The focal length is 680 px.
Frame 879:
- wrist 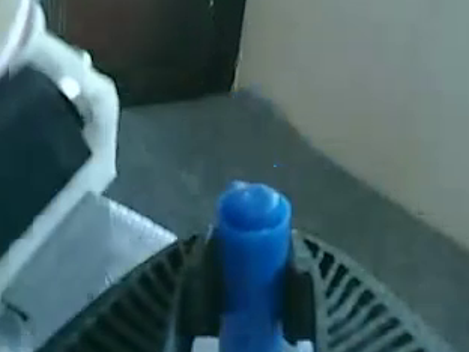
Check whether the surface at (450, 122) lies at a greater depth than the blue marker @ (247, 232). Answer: yep
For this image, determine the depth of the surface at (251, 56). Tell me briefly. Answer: Around 73.6 centimetres.
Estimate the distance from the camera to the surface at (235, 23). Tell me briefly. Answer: It's roughly 73.4 centimetres from the lens.
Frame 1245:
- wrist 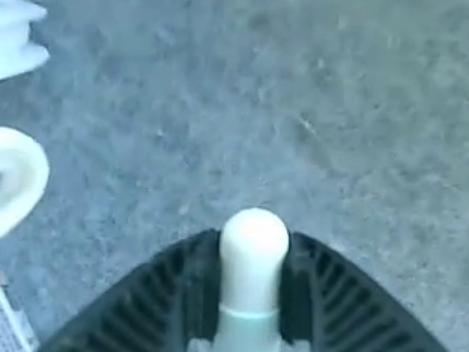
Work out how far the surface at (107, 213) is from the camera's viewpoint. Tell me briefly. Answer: The surface at (107, 213) sits about 25.8 centimetres away.
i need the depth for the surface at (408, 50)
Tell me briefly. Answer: It's about 26.4 centimetres away.
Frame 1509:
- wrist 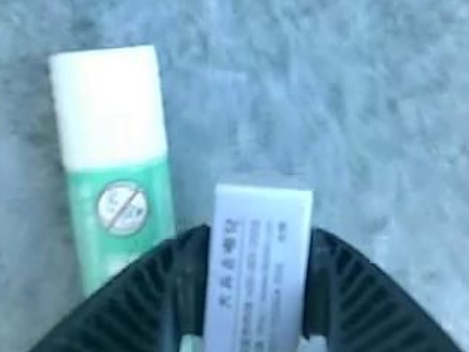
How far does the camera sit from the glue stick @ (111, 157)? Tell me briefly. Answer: Somewhere near 12.9 centimetres.
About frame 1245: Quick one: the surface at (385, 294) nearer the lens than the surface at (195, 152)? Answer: yep
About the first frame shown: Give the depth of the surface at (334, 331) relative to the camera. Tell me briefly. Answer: Looks like 10.1 centimetres.
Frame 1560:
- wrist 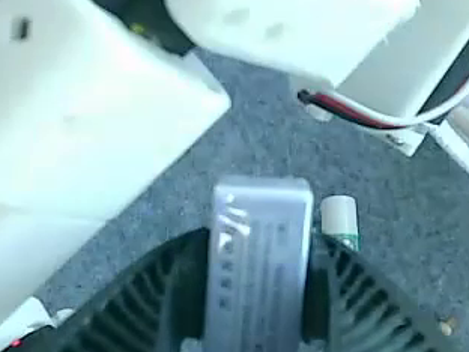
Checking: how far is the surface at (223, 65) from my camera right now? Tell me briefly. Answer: 42.6 centimetres or so.
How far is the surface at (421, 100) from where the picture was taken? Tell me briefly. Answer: About 15.8 centimetres.
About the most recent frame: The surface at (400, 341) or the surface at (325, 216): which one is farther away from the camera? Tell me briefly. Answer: The farther one is the surface at (325, 216).
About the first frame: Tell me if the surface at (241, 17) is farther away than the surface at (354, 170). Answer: yep
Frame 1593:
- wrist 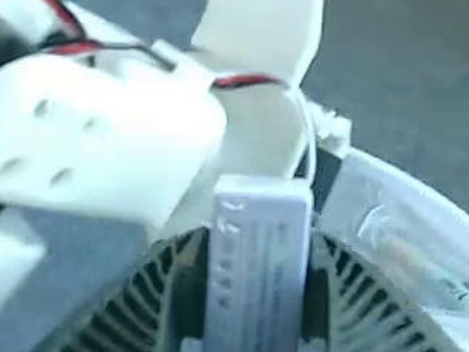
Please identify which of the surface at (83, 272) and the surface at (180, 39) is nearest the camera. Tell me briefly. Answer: The surface at (83, 272), I think.
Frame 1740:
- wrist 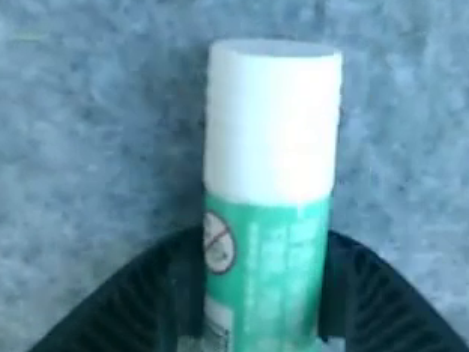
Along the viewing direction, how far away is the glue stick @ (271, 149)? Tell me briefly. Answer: Roughly 9.5 centimetres from the viewpoint.
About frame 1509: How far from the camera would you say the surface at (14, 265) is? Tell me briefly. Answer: The depth is 15.2 centimetres.
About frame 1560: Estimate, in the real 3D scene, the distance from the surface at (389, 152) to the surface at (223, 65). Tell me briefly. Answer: Just about 11.8 centimetres.
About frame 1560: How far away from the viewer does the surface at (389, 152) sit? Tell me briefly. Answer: The depth is 39.6 centimetres.
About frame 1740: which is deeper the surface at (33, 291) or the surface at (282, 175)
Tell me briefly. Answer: The surface at (33, 291) lies farther out.
